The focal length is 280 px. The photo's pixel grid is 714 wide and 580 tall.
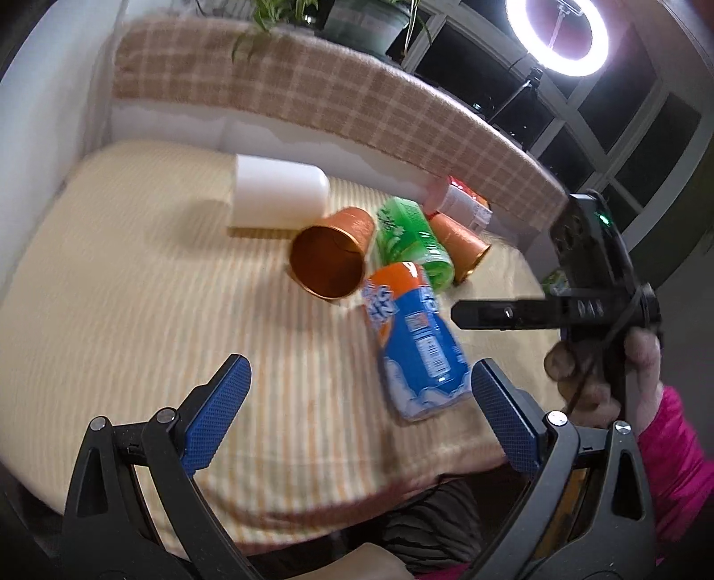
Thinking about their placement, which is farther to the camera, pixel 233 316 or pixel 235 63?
pixel 235 63

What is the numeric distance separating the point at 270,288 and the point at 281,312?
2.6 centimetres

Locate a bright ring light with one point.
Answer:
(563, 38)

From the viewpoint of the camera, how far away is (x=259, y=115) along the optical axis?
0.329 m

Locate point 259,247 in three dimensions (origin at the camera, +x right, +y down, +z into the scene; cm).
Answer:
(-9.7, -3.4, 25.9)

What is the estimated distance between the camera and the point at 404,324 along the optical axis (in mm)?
207

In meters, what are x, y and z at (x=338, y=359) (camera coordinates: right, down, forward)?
(-0.016, 0.064, 0.222)

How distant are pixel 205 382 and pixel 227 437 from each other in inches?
1.67

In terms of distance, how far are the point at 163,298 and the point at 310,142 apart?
0.314 metres

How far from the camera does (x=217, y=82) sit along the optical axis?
26.7 cm

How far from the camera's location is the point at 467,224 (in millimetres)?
423

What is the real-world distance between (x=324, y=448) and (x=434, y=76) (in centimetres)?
128.0

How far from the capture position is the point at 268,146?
14.60 inches

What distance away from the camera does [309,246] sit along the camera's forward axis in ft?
0.849

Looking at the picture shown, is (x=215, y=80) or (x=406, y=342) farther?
(x=215, y=80)

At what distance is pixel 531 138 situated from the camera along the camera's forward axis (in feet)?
3.793

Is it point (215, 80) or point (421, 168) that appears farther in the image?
point (421, 168)

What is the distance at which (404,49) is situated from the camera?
79.6 cm
